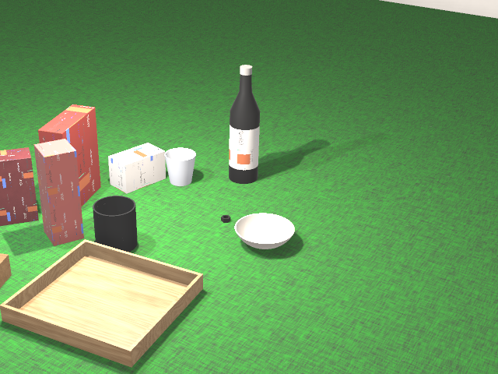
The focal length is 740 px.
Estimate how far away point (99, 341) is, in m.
1.285
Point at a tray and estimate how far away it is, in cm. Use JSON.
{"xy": [103, 301], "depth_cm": 143.8}
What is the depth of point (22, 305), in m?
1.416
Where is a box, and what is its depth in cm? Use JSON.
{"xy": [59, 191], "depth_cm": 156.5}
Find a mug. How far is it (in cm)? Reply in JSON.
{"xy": [115, 226], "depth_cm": 155.8}
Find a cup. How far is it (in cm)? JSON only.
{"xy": [180, 165], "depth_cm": 184.4}
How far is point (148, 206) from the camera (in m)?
1.785
